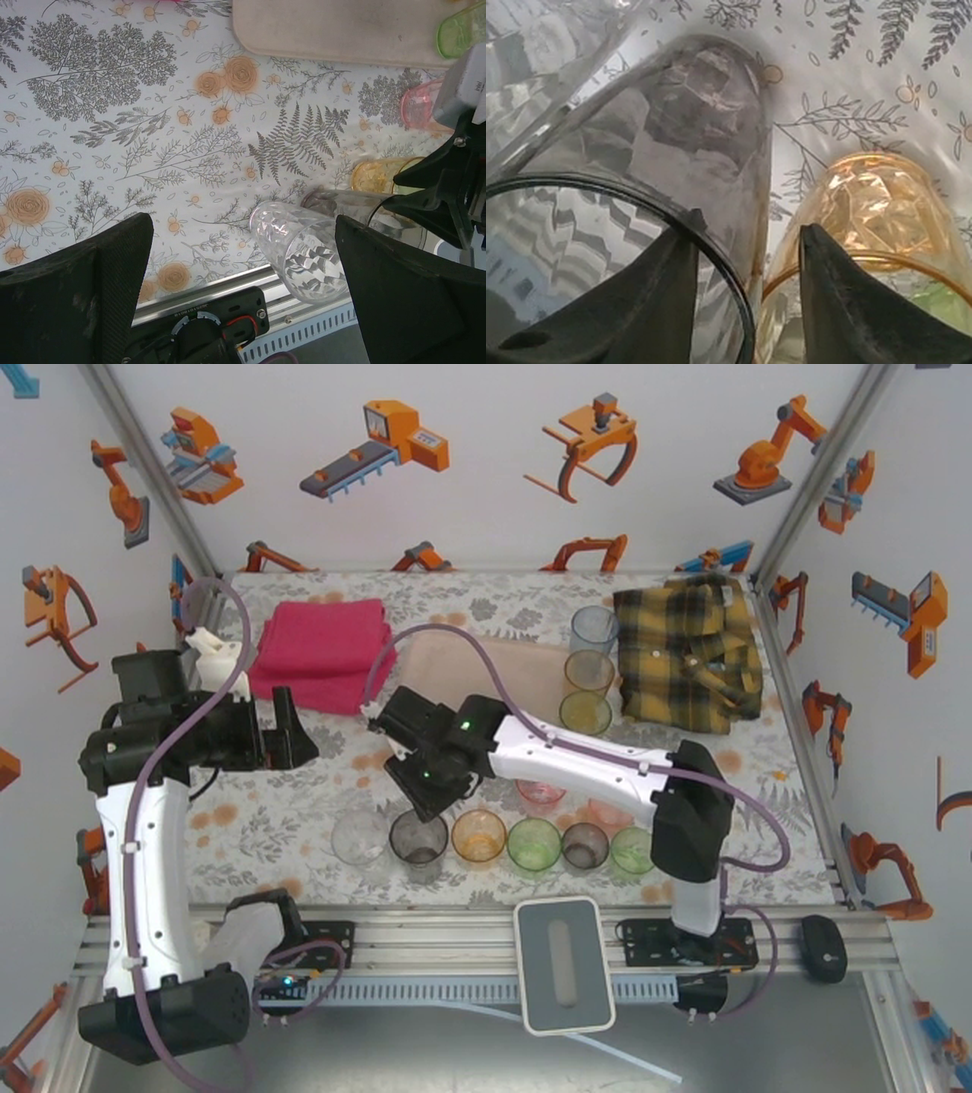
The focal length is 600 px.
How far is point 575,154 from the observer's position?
0.138 metres

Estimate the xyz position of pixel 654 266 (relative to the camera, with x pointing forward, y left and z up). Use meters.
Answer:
(0.110, 0.014, -0.015)

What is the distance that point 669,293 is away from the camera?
10.1cm

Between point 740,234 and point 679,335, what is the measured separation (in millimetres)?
47

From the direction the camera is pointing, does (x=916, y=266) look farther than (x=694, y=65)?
No

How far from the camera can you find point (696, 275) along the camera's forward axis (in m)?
0.136

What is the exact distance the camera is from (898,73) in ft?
0.787

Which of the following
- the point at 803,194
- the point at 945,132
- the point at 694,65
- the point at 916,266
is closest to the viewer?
the point at 916,266

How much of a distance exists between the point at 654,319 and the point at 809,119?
0.606 feet

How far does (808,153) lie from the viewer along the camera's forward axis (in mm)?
269

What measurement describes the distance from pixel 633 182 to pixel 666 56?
11.5 cm

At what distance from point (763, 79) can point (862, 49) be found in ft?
0.146

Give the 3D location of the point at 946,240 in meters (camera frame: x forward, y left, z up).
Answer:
(0.206, -0.077, -0.021)

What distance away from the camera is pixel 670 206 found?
0.439 feet

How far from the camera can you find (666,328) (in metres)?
0.095

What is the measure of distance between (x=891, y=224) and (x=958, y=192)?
7.0 cm

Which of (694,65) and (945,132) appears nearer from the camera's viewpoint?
(694,65)

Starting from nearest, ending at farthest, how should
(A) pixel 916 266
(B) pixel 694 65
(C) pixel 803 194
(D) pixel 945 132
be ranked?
(A) pixel 916 266 < (B) pixel 694 65 < (D) pixel 945 132 < (C) pixel 803 194

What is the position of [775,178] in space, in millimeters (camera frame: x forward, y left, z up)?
(280, -22, 2)

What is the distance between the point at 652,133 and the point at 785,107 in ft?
0.377

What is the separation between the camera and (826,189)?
0.257m

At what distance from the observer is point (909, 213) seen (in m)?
0.219
